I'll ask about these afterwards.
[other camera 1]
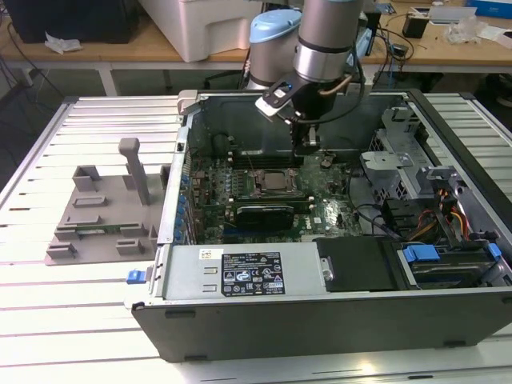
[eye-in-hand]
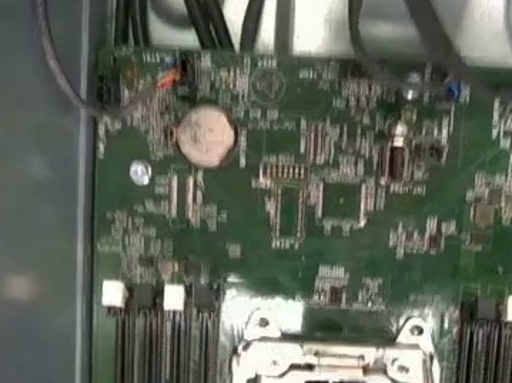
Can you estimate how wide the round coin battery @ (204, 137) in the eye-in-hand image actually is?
The round coin battery @ (204, 137) in the eye-in-hand image: about 2.1 centimetres.
